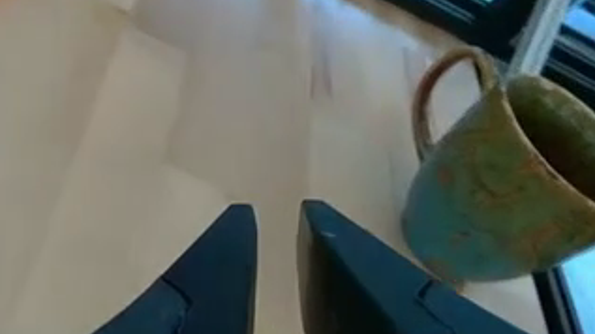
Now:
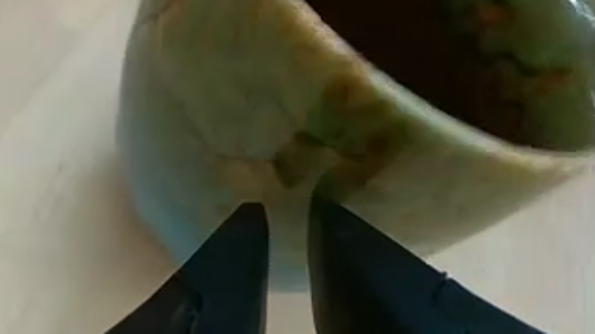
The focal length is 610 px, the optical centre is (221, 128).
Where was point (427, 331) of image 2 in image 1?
on the gripper
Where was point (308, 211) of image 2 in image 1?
on the gripper
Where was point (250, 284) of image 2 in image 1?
on the gripper
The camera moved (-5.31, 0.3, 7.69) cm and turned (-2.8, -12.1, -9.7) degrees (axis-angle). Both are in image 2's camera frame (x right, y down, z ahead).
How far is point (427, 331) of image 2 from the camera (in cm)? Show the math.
Same point in image 1: it moves with the camera, so can't triangulate
Depth ≈ 6.2 cm
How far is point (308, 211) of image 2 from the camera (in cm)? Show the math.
Same point in image 1: it moves with the camera, so can't triangulate
Depth ≈ 10.5 cm
